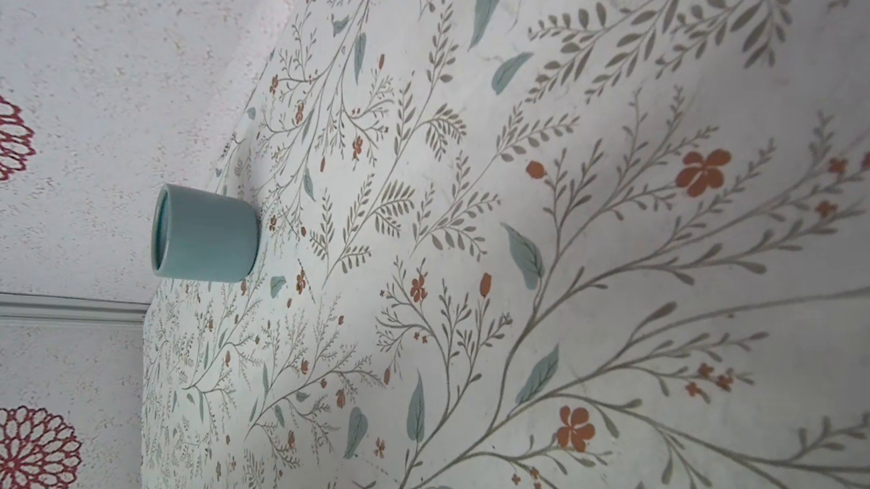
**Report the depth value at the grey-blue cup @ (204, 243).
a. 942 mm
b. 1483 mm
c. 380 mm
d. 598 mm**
c.

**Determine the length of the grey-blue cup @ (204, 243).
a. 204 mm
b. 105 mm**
b.

